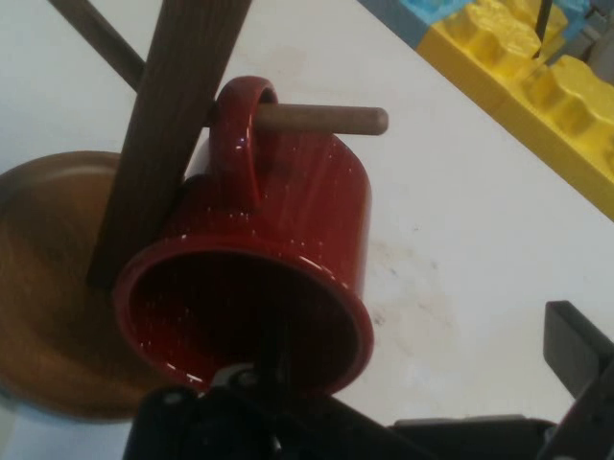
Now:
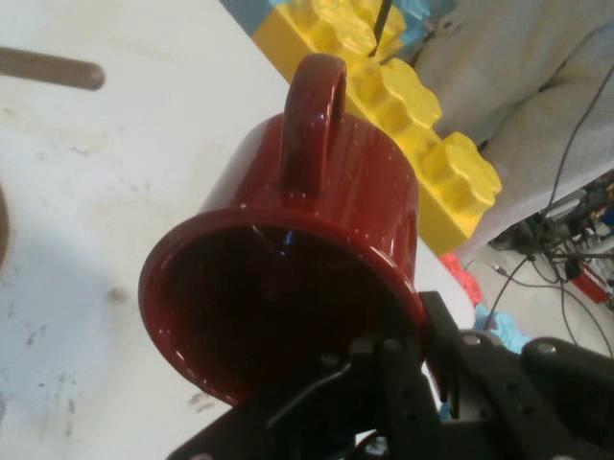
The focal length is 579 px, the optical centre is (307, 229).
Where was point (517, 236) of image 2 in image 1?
out of view
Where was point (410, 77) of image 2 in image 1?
[584, 73]
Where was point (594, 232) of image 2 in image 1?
out of view
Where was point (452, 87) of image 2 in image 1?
out of view
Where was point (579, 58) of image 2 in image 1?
out of view
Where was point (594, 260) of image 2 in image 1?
out of view
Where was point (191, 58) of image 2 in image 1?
[376, 89]
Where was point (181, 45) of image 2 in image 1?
[365, 77]
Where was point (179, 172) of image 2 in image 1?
[386, 201]
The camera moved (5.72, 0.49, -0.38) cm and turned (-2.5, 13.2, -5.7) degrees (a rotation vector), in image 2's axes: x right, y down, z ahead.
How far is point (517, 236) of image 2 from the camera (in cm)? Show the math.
In image 1: out of view, so can't triangulate
Estimated depth ≈ 239.2 cm
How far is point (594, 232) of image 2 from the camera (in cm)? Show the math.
In image 1: out of view, so can't triangulate
Estimated depth ≈ 257.4 cm
